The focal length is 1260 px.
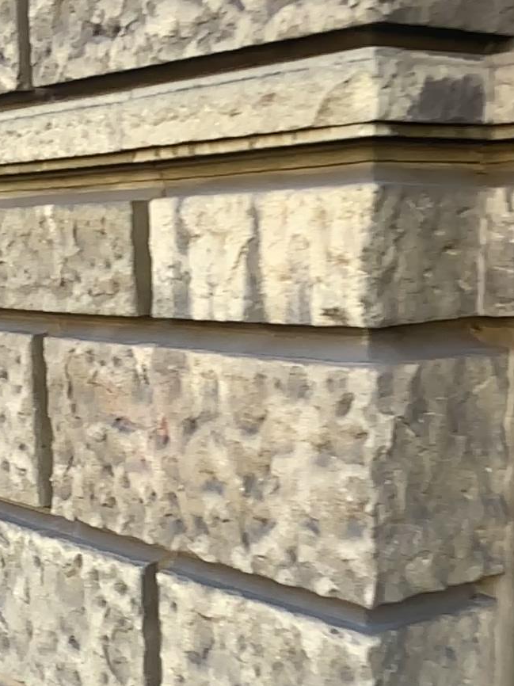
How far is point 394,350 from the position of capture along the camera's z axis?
7.95 feet

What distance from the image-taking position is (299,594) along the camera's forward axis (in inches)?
96.1

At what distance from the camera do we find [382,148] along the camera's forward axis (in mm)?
2365

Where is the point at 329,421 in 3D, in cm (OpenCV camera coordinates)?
(13, 14, 231)

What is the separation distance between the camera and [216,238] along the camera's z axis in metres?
2.52

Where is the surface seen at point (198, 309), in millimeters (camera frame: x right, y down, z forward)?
(-118, -68, 2573)

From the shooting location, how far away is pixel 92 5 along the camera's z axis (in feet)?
9.11

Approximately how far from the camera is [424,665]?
248cm

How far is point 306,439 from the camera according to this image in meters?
2.36

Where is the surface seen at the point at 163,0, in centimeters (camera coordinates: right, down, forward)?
(-19, -68, 259)

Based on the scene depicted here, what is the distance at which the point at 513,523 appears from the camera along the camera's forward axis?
96.5 inches

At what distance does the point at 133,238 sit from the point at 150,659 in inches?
37.3

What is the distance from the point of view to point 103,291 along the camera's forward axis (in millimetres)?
2828
